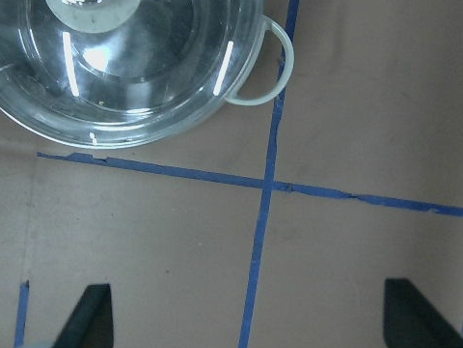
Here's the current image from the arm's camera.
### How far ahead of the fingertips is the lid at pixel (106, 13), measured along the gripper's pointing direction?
about 150 millimeters

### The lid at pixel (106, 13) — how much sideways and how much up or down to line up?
82 millimeters to the left; 118 millimeters up

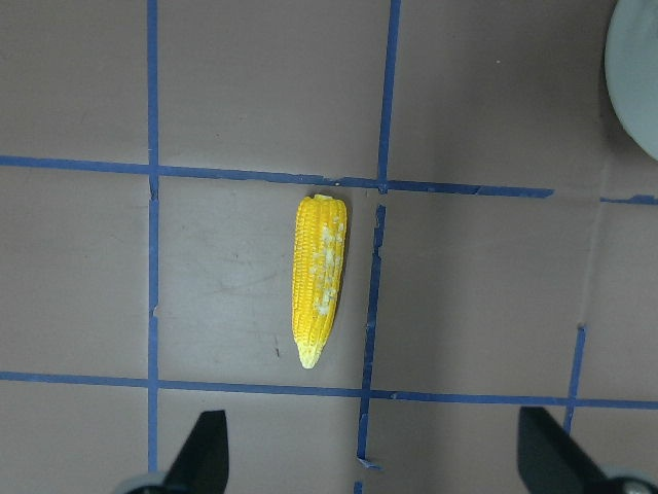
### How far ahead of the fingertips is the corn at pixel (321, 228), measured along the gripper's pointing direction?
about 311 millimeters

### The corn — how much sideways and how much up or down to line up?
25 millimeters to the left; 42 millimeters up

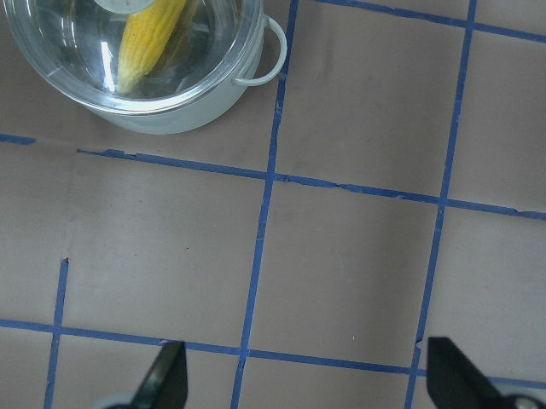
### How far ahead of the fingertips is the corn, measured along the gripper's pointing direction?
about 275 millimeters

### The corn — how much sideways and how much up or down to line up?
143 millimeters to the left; 212 millimeters up

